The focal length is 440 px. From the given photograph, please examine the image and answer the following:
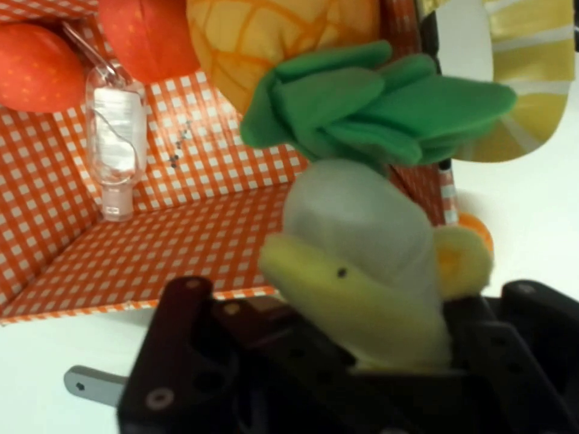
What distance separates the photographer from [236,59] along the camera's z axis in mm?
160

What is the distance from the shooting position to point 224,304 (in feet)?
0.406

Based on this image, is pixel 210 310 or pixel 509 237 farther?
pixel 509 237

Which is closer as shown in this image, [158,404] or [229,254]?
[158,404]

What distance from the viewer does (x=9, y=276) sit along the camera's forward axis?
279mm

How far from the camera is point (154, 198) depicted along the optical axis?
312mm

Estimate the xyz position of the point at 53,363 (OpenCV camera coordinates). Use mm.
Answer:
(-223, 139, 415)

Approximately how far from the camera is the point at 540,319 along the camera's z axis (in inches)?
5.08

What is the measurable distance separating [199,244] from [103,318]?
17.0cm

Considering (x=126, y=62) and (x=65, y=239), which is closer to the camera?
(x=126, y=62)

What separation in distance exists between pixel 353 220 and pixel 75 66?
0.231 m

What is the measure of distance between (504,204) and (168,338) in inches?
8.84

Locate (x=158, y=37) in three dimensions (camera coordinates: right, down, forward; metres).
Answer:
(-0.066, -0.091, 0.223)

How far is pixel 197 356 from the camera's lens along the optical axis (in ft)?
0.316

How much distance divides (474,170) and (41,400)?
1.511 feet

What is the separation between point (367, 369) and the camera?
0.336ft

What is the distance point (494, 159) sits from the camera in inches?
6.63

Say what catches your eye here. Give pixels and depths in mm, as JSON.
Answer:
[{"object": "yellow plush toy", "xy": [375, 258], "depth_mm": 114}]
